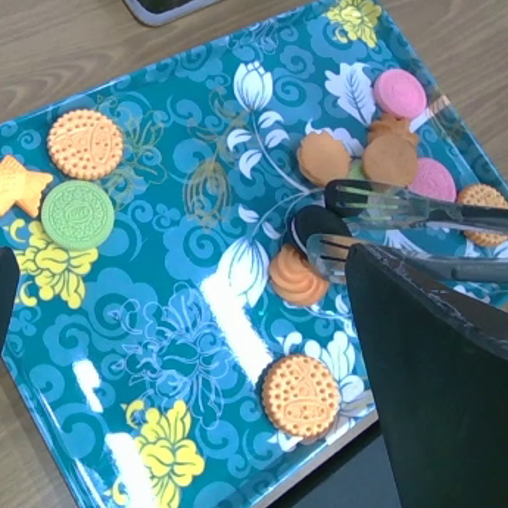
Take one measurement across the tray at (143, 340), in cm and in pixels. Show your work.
Actual size ≈ 26.6 cm
Opposite edges: (153, 66), (340, 440)
Size in pixels = √((340 - 153)² + (440 - 66)²) = 418 px
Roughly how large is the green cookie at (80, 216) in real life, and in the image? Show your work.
Actual size ≈ 4.4 cm
Opposite edges: (53, 189), (104, 240)
Size in pixels = √((104 - 53)² + (240 - 189)²) = 72 px
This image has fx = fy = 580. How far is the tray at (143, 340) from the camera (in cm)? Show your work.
Depth = focal length · actual size / size in pixels = 580 · 26.6 / 418 = 36.9 cm
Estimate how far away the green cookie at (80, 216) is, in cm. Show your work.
Depth = focal length · actual size / size in pixels = 580 · 4.4 / 72 = 35.4 cm
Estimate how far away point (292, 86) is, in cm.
42.9
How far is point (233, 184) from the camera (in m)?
0.39
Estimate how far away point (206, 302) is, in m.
0.36
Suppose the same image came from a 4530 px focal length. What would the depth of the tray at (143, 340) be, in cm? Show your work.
Depth = focal length · actual size / size in pixels = 4530 · 26.6 / 418 = 288.3 cm
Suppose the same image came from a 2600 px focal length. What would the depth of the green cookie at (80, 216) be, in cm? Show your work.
Depth = focal length · actual size / size in pixels = 2600 · 4.4 / 72 = 158.9 cm
